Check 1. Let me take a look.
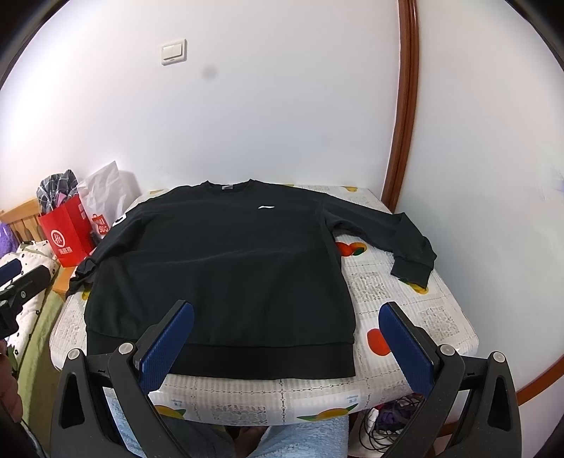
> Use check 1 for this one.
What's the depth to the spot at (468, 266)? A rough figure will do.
~432 mm.
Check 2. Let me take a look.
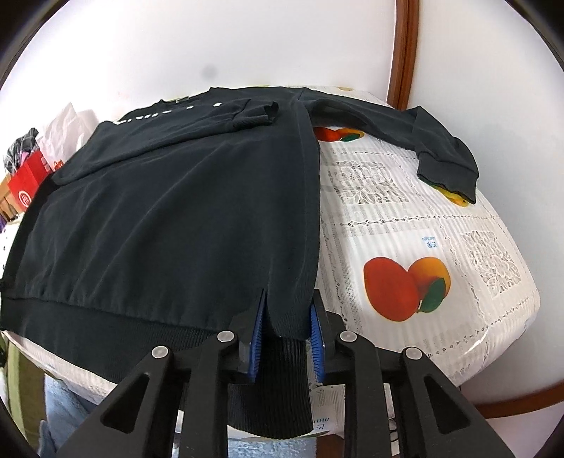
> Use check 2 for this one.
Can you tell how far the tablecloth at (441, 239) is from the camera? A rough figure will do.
~159 mm.
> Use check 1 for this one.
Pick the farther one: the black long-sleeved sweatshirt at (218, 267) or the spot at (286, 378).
The black long-sleeved sweatshirt at (218, 267).
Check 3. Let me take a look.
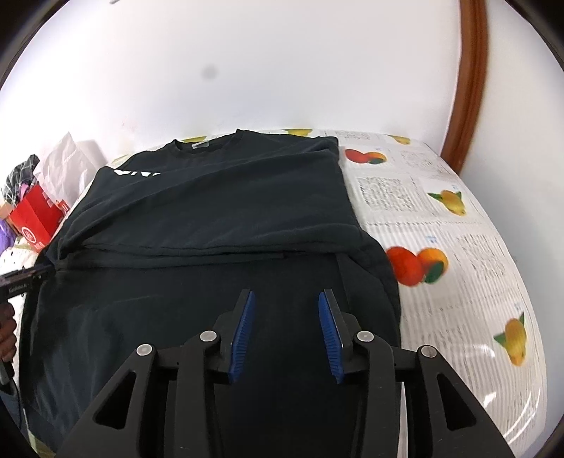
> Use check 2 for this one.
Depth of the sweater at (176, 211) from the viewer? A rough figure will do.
~166 mm.
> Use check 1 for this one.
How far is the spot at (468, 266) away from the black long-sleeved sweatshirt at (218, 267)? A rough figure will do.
~624 mm.
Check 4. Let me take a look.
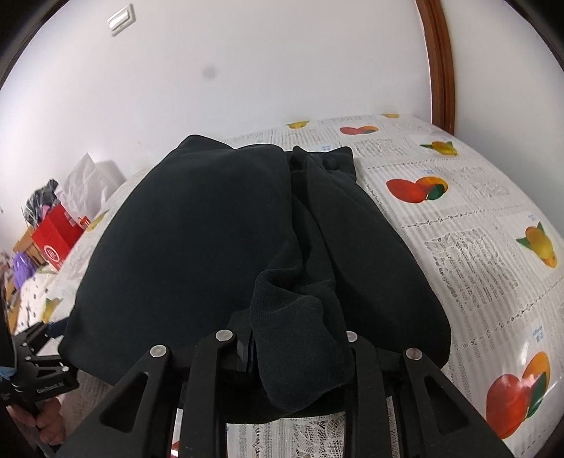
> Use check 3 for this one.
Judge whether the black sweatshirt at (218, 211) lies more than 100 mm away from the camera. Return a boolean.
True
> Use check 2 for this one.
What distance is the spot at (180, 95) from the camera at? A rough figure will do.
~490 mm.
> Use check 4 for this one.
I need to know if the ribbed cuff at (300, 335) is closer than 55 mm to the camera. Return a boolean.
False
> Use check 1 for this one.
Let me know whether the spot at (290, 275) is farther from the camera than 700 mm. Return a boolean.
False
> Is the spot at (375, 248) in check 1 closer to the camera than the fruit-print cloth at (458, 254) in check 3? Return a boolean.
False
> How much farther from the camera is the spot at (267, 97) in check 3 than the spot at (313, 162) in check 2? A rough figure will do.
213 mm.
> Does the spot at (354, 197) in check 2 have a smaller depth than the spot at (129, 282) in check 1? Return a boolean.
True
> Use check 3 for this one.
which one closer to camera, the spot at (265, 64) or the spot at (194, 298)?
The spot at (194, 298).
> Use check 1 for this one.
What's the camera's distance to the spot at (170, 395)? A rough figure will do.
~211 mm.
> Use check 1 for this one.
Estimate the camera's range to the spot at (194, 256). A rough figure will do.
~435 mm.
